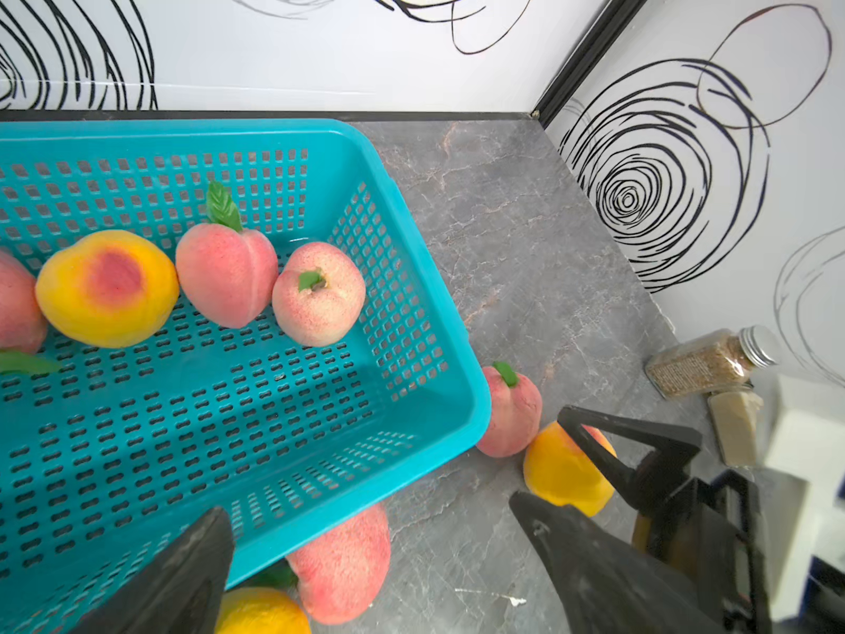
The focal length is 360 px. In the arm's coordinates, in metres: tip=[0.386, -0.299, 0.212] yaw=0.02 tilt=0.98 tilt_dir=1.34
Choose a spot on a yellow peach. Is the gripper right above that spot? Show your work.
Yellow peach: at (561, 476)
Spot straight below the gripper: (318, 517)
Offset right in the picture ≈ 0.211 m
Offset up in the picture ≈ 0.027 m
Picture right, in the arm's axes = (cos(yaw), sin(yaw)) = (cos(0.02), sin(0.02)) = (1.000, 0.020)
Picture up, in the arm's axes = (-sin(yaw), cos(yaw)) = (-0.020, 1.000)
Move = offset right × picture right + offset up × picture up = 0.211 × (1.000, 0.020) + 0.027 × (-0.020, 1.000) = (0.210, 0.031) m
Target = tip + move = (0.386, -0.299) + (0.210, 0.031) = (0.596, -0.268) m
Distance to move = √(0.210² + 0.031²) = 0.212 m
Lined up (within 0.02 m)? 0.212 ≥ 0.02, so no
